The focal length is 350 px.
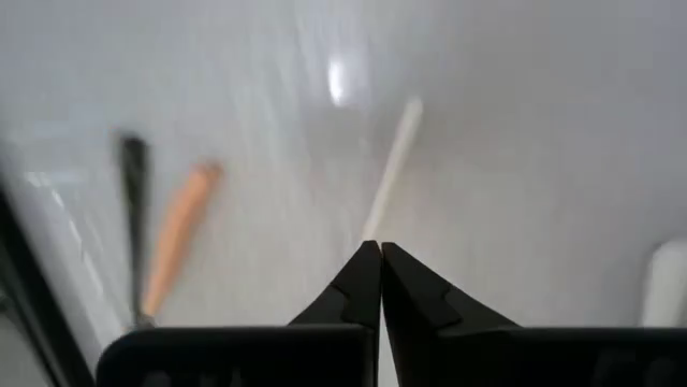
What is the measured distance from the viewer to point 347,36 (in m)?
0.172

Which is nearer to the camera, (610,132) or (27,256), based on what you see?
(610,132)

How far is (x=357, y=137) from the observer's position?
18.6cm

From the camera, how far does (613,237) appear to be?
180 mm

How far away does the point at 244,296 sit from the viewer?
230 mm

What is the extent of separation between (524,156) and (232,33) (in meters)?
0.163

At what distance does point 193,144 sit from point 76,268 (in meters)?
0.139

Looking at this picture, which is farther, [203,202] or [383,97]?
[203,202]

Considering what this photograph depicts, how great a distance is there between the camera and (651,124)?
16.2 cm

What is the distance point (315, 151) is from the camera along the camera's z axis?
192mm

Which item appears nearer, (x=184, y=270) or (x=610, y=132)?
(x=610, y=132)

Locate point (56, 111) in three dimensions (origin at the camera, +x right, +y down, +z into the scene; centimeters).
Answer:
(-17.8, -5.3, 21.0)

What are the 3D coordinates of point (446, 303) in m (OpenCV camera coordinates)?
(0.019, 0.020, 0.066)

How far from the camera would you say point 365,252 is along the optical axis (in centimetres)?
9.7

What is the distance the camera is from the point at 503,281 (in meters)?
0.198

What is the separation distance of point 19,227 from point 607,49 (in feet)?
1.211

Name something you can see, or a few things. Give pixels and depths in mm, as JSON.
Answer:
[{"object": "orange handle", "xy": [180, 242], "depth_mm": 220}, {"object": "black handle", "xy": [132, 204], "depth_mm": 221}, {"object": "white handle", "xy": [392, 161], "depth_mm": 187}]

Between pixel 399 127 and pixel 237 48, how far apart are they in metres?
0.095
